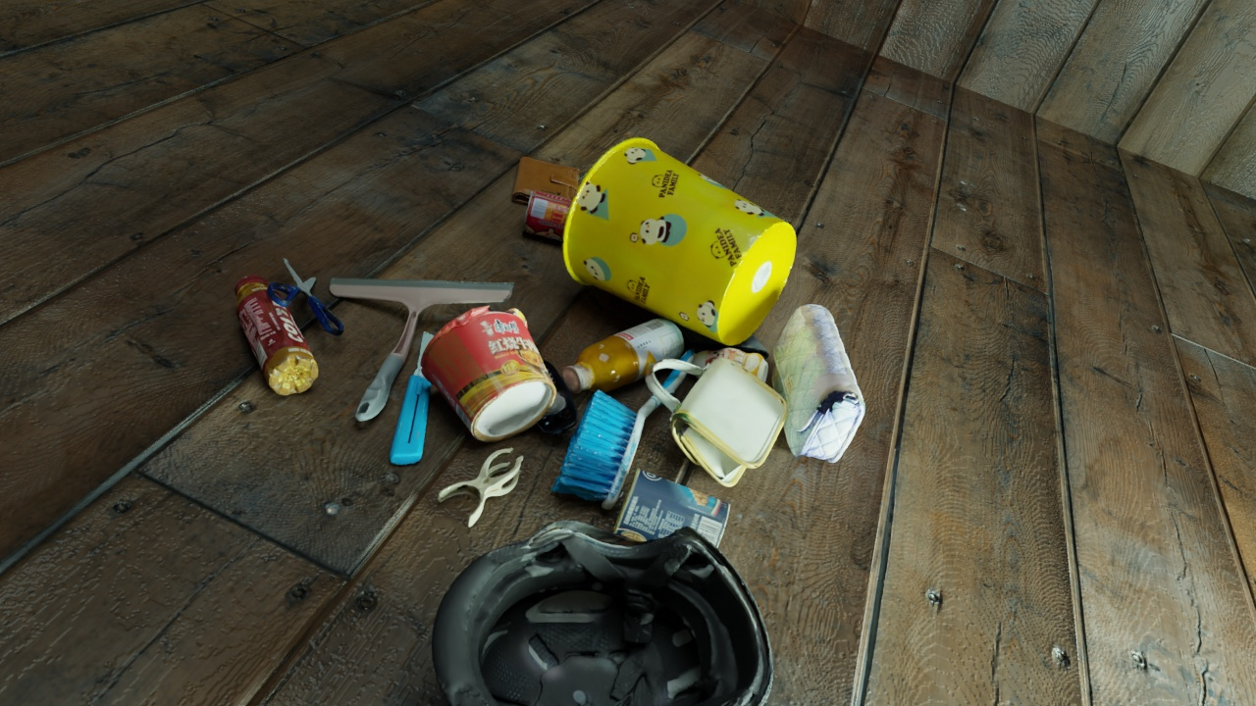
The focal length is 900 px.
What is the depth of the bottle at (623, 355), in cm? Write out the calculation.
Edge pixels: (565, 381), (681, 332)
True span ≈ 16.6 cm
Span in pixels = √((681 - 565)² + (381 - 332)²) = 126 px
Distance from the camera = focal length · true span / span in pixels = 900 · 16.6 / 126 = 118.6 cm
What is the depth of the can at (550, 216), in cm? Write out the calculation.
Edge pixels: (551, 193), (540, 237)
True span ≈ 7.1 cm
Span in pixels = √((551 - 540)² + (237 - 193)²) = 45 px
Distance from the camera = focal length · true span / span in pixels = 900 · 7.1 / 45 = 142.0 cm
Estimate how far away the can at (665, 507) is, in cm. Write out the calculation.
Edge pixels: (625, 500), (722, 537)
True span ≈ 11.3 cm
Span in pixels = √((722 - 625)² + (537 - 500)²) = 104 px
Distance from the camera = focal length · true span / span in pixels = 900 · 11.3 / 104 = 97.8 cm
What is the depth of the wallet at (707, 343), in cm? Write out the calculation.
Edge pixels: (683, 339), (764, 347)
True span ≈ 11.8 cm
Span in pixels = √((764 - 683)² + (347 - 339)²) = 81 px
Distance from the camera = focal length · true span / span in pixels = 900 · 11.8 / 81 = 131.1 cm
